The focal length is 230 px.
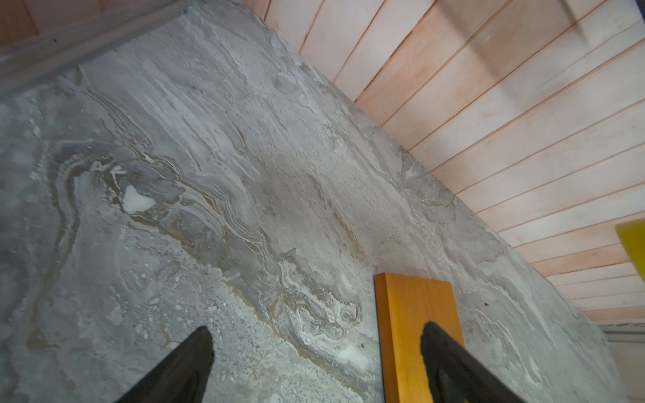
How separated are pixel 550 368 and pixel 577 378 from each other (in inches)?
4.00

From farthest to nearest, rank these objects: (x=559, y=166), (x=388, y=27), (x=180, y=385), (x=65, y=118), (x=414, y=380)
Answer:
(x=559, y=166) > (x=388, y=27) > (x=414, y=380) > (x=65, y=118) > (x=180, y=385)

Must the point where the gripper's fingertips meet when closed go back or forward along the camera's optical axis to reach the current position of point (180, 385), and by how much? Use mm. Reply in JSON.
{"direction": "back", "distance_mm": 23}

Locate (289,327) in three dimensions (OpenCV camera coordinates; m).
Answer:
(-0.023, 0.098, 0.194)

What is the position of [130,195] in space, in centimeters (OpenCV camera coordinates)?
(-14.0, -0.7, 17.0)

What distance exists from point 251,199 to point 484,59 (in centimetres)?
34.9

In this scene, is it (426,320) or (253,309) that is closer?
(253,309)

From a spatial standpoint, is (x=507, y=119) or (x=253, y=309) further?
(x=507, y=119)

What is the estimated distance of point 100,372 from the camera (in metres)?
0.131

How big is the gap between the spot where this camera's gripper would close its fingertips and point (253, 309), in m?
0.107

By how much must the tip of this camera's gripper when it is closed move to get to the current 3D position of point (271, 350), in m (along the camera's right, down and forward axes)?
(-0.036, 0.057, 0.085)

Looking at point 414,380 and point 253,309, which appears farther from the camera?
point 414,380

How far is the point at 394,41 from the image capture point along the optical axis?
318mm

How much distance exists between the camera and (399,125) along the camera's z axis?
402 millimetres

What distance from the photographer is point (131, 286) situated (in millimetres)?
151

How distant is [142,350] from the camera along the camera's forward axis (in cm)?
14.3

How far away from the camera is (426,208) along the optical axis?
366 millimetres

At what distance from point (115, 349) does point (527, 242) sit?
687 mm

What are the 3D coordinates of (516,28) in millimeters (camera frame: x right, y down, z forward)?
(239, -199, 270)

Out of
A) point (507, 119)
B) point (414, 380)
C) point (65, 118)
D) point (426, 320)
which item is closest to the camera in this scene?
point (65, 118)

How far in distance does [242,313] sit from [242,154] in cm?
13.9

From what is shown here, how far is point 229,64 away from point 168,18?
71 mm

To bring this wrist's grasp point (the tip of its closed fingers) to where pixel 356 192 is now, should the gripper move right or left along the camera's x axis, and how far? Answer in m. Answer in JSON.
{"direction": "right", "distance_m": 0.052}

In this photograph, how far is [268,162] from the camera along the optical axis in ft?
0.797

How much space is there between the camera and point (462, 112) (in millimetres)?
357

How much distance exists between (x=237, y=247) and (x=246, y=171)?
7.2 cm

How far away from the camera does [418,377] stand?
219 millimetres
